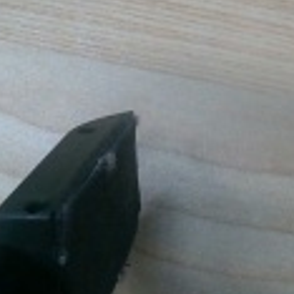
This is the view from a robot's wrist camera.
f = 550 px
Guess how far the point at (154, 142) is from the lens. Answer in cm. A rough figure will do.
Approximately 12 cm.
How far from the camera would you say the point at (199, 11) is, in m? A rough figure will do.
Approximately 0.13 m.
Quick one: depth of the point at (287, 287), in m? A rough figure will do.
Approximately 0.10 m.
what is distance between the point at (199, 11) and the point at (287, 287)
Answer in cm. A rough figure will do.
Approximately 7 cm.
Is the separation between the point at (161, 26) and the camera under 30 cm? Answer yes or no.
Yes.
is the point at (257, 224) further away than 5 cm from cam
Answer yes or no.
Yes.
